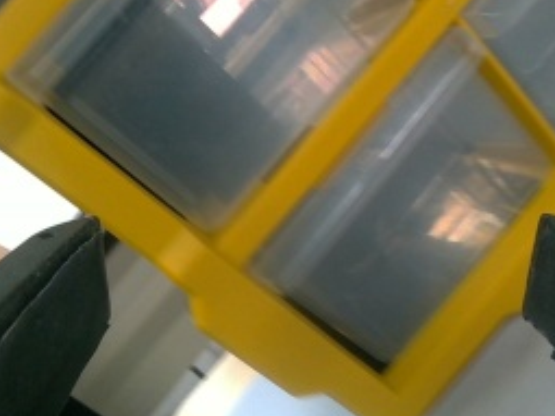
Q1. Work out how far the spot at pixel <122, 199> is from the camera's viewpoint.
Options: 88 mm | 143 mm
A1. 143 mm

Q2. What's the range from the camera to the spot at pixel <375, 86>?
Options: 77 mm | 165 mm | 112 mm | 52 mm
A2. 165 mm

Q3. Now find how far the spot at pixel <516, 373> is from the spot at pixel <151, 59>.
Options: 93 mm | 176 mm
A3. 176 mm

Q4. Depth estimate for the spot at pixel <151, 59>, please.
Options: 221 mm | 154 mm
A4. 154 mm

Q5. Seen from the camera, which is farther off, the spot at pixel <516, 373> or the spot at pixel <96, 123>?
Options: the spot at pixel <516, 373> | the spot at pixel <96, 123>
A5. the spot at pixel <516, 373>

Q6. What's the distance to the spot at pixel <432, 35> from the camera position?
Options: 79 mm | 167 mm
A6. 167 mm

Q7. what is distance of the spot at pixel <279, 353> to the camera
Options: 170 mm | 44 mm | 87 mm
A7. 170 mm

